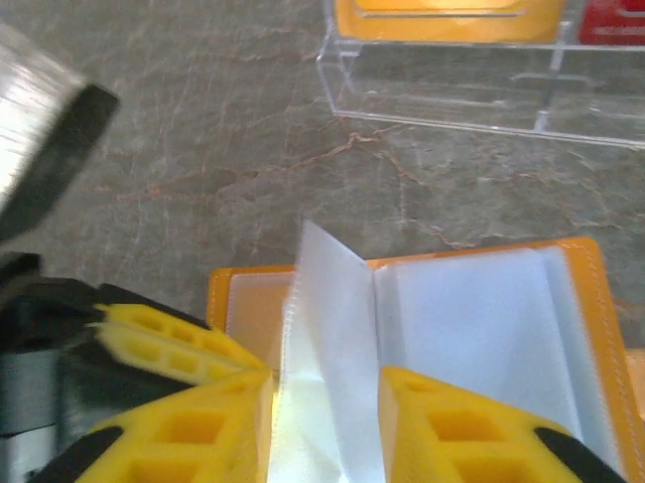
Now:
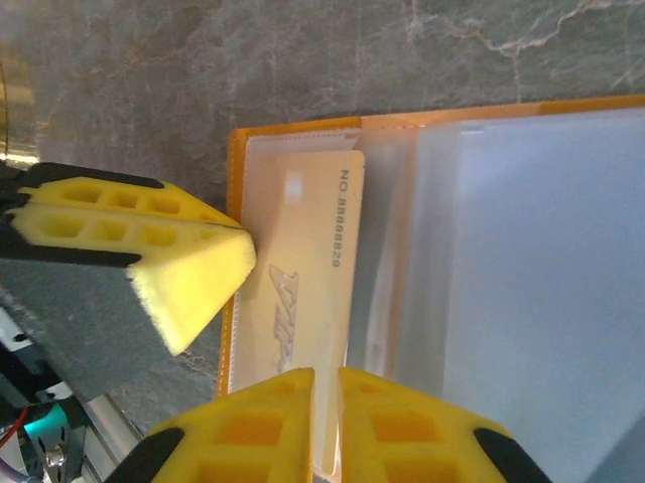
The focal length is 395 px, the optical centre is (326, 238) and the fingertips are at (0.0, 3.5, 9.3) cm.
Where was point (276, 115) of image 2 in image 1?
[296, 256]
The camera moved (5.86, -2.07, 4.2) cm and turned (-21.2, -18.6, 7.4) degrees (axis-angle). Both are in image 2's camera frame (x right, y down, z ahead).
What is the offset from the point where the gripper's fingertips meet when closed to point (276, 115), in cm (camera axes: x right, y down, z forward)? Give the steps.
Same point in image 1: (296, 256)
Lens distortion: small
Corrected for the turn = (296, 256) rotated by (21.2, 18.6, -7.4) degrees = (422, 98)
Shift in x = 422 - 276 = 146 px
Pixels from centre = 422 - 326 = 96 px
Depth = (focal length * move right - pixels from centre * move ahead) / shift = (395 * 5.86 - 96 * 4.2) / 146 = (2314.7 - 403.2) / 146 = 1911.5 / 146 = 13.1 cm
Right of the camera = (x - centre x) * depth / focal length = (276 - 326) * 13.1 / 395 = -1.7 cm
Down from the camera = (y - centre y) * depth / focal length = (115 - 238) * 13.1 / 395 = -4.1 cm
Offset = (right, down, depth) - fingertips = (-1.7, -4.1, 13.1) - (0.0, 3.5, 9.3) = (-1.7, -7.6, 3.8) cm
Would closing now pinch that exact spot? no
